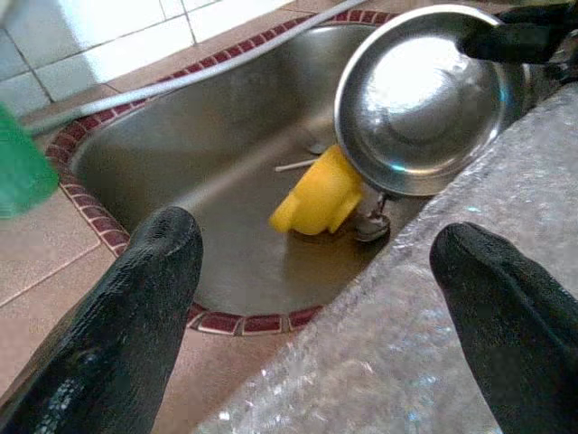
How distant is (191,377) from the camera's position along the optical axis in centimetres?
14.8

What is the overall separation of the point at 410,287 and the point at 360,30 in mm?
423

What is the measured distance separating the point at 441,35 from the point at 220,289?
30.1 centimetres

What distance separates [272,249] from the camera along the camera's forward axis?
0.396 m

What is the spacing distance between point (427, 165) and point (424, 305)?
0.758ft

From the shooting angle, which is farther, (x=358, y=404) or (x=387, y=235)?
(x=387, y=235)

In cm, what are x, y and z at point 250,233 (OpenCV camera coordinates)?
(-4.8, 1.9, 41.5)

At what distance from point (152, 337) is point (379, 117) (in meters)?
0.307

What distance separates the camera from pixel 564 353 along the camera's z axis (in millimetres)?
58

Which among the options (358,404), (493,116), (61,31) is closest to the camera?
(358,404)

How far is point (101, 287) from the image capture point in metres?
0.067

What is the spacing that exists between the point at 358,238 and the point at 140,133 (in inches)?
9.93

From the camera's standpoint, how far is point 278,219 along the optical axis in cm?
35.5

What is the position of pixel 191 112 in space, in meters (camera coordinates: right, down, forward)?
(-0.115, -0.118, 0.414)

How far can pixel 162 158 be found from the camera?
40.9 cm

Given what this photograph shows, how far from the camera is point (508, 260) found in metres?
0.076

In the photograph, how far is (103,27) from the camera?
0.394 m

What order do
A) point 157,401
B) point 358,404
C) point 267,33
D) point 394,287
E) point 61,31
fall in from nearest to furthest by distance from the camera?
point 157,401 < point 358,404 < point 394,287 < point 61,31 < point 267,33

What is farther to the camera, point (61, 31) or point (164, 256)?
point (61, 31)

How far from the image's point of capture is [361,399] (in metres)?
0.119

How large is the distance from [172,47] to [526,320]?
1.604ft

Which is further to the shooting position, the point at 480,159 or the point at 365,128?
the point at 365,128

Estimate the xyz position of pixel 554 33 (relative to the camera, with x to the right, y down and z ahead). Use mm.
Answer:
(173, -121, 241)
